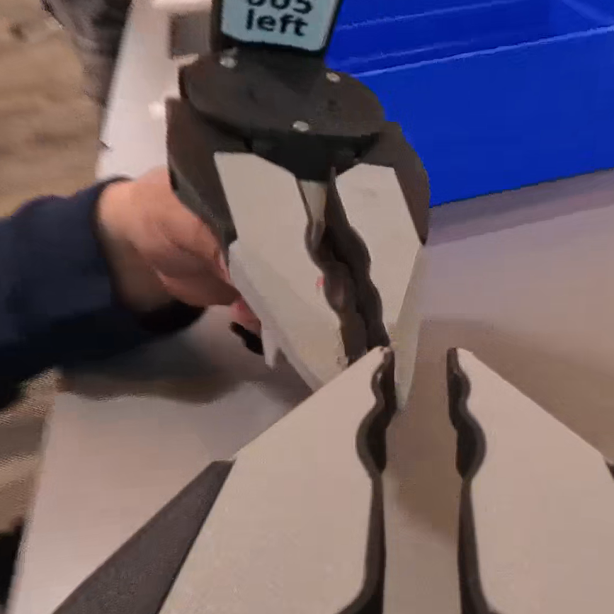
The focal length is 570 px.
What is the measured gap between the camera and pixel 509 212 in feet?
1.367

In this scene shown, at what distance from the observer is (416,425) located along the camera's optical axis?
10.82 inches

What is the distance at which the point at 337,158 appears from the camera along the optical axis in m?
0.230

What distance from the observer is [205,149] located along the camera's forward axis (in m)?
0.214

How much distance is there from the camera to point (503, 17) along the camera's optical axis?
1.832 ft

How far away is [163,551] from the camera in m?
0.079

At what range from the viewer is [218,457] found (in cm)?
28.8

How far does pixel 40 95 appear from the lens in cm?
367.7

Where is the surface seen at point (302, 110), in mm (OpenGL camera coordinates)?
(2, 70, -233)

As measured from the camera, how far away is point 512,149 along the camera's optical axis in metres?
0.414

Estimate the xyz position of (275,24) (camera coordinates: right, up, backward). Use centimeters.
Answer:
(-0.7, 10.3, -24.5)

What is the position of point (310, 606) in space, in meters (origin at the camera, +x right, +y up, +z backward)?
(0.001, -0.037, -0.067)
